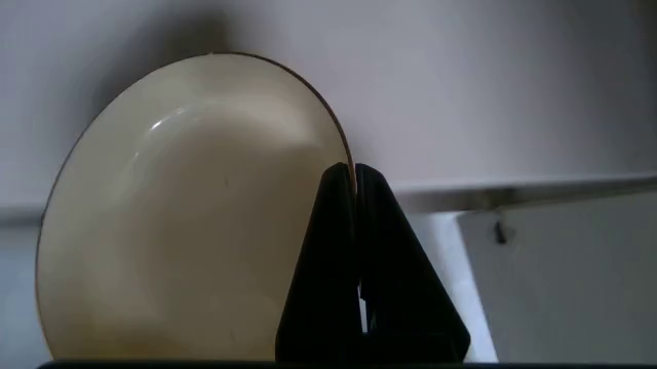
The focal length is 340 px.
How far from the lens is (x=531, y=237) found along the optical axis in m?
0.29

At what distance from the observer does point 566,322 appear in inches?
10.36

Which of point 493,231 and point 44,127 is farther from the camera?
point 493,231

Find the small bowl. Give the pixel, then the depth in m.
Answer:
(184, 205), 0.160 m

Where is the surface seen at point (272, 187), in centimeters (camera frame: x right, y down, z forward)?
(-2.5, 0.2, 15.4)

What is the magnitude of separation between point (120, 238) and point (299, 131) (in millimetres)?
96

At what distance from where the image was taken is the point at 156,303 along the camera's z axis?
0.495 ft

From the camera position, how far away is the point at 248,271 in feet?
0.50

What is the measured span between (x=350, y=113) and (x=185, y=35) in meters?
0.10

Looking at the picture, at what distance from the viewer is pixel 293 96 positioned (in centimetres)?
14.2

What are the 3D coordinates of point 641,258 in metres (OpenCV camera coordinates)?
(0.179, 0.043, 0.190)

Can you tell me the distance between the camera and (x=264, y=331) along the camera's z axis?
0.471ft

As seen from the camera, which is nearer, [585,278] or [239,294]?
[239,294]

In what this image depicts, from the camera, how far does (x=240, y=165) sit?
158mm

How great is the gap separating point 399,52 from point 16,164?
0.20 meters

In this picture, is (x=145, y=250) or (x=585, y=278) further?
(x=585, y=278)

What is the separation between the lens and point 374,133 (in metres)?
0.17

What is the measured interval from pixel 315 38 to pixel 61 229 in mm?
147
